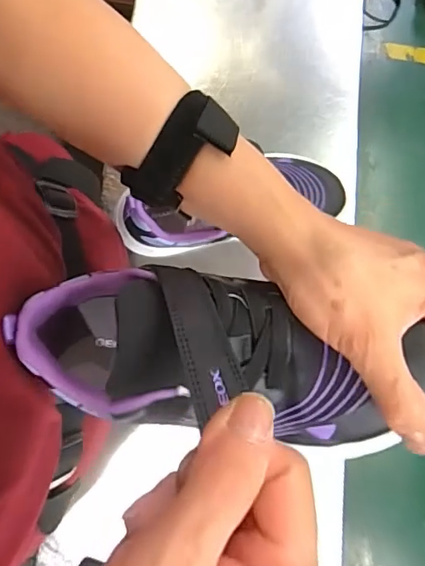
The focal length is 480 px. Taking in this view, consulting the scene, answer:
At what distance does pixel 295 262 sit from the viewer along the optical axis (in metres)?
0.230

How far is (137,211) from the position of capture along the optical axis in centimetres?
39.6

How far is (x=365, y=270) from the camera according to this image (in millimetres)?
229

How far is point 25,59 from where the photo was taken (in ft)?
0.700

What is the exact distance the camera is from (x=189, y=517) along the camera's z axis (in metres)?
0.154

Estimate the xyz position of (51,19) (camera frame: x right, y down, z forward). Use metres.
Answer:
(-0.080, -0.131, 0.210)

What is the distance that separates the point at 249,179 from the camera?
8.77 inches

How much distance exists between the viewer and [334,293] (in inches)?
8.95

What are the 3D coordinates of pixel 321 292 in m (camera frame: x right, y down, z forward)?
(0.048, 0.000, 0.229)

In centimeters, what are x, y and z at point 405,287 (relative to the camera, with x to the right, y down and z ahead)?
(8.7, -0.2, 23.3)

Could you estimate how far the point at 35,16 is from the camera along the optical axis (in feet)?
0.680

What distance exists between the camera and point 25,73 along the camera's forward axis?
218 millimetres

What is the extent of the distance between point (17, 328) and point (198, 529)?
0.485ft
